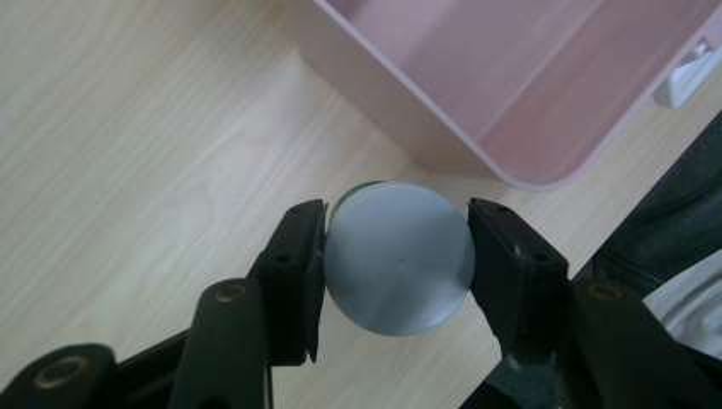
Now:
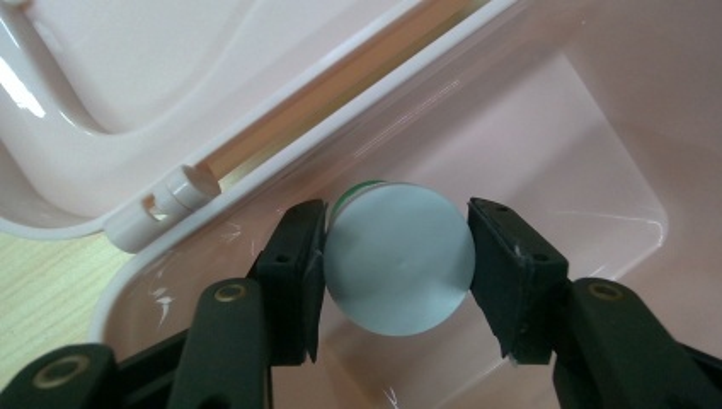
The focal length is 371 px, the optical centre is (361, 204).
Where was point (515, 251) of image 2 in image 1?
on the gripper
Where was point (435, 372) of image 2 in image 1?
[461, 122]
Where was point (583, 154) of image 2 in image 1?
out of view
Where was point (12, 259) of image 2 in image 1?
[109, 91]
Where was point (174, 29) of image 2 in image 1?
out of view
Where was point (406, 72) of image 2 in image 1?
out of view
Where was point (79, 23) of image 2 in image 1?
out of view
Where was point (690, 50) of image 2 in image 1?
out of view
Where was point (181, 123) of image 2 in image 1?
out of view
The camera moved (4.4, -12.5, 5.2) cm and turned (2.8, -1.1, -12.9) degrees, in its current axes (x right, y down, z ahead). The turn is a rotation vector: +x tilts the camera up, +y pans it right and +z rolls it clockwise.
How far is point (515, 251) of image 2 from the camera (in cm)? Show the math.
Same point in image 1: it moves with the camera, so can't triangulate
Estimated depth ≈ 7.8 cm
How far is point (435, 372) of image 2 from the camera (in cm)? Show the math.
Same point in image 1: (461, 122)
Lens distortion: small
Corrected for the turn = (461, 122) rotated by (-2.8, 1.1, 12.9) degrees = (482, 165)
Disparity in y = 165 - 372 = -207 px
Pixels from centre = 165 - 204 = -39 px
Depth = (focal length * move down - pixels from centre * move ahead) / disparity = (371 * (-12.5) - (-39) * 5.2) / (-207) = (-4637.5 - (-202.8)) / (-207) = -4434.7 / (-207) = 21.4 cm
